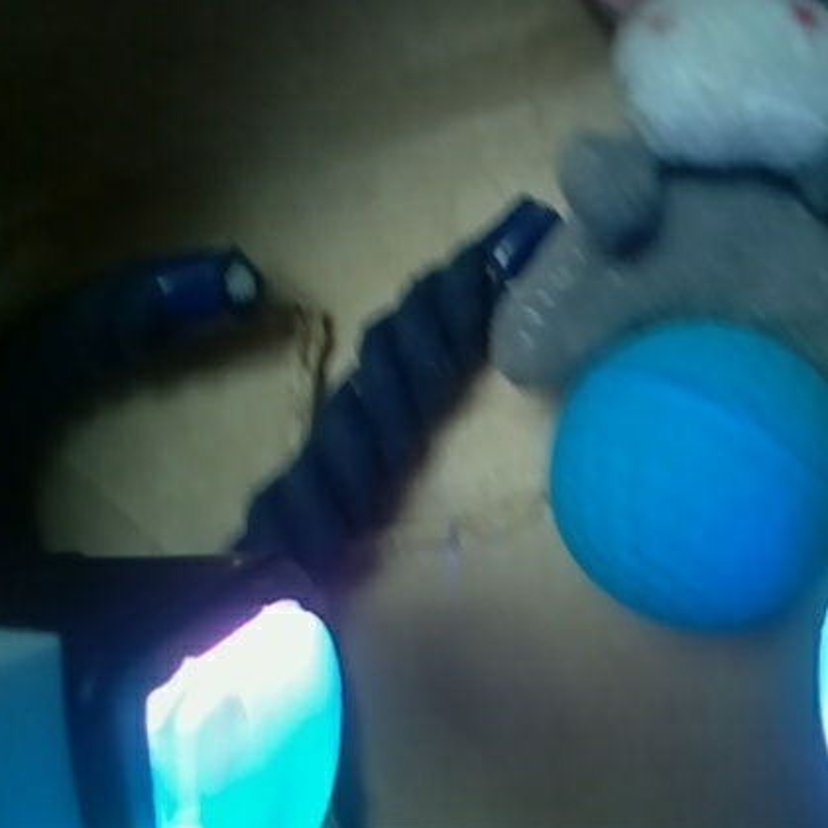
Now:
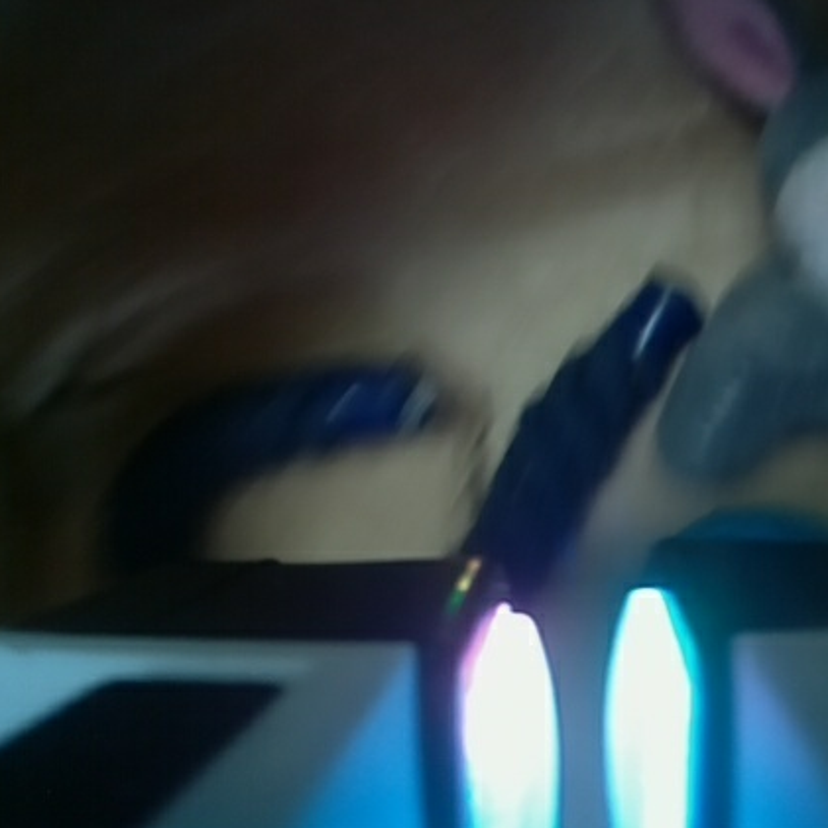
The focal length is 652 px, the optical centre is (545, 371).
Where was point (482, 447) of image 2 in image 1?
[325, 376]
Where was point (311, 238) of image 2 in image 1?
[158, 156]
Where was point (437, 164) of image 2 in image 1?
[281, 74]
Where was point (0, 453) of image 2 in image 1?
out of view
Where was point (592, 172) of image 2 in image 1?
[437, 85]
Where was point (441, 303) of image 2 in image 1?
[289, 225]
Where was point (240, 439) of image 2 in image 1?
[62, 349]
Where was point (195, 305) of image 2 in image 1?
[42, 229]
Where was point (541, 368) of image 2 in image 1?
[388, 286]
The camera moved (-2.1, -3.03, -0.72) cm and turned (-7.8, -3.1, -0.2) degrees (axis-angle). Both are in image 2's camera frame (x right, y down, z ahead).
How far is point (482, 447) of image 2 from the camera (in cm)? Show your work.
Match in image 1: (325, 376)
Lens distortion: small
Corrected for the turn = (325, 376) rotated by (7.8, 3.1, 0.2) degrees = (362, 287)
Parallax in y = 287 - 447 = -160 px
Pixels from centre = 287 - 371 = -84 px
Depth = (focal length * move down - pixels from centre * move ahead) / parallax = (652 * (-3.03) - (-84) * (-0.72)) / (-160) = (-1975.56 - 60.48) / (-160) = -2036.04 / (-160) = 12.7 cm
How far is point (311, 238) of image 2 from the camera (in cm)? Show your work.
Match in image 1: (158, 156)
Lens distortion: too large to triangulate
Estimated depth ≈ 11.8 cm
